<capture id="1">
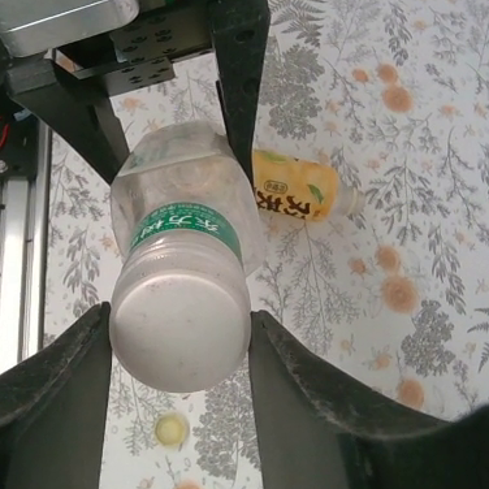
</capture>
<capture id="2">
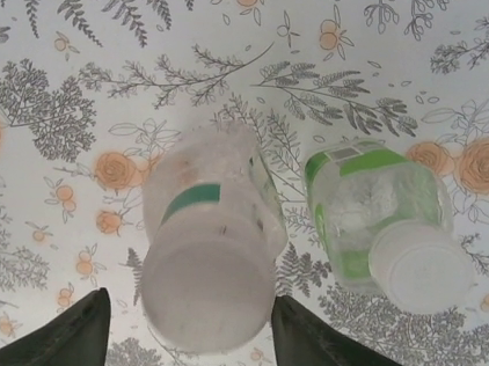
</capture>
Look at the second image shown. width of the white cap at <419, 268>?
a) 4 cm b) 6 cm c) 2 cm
a) 4 cm

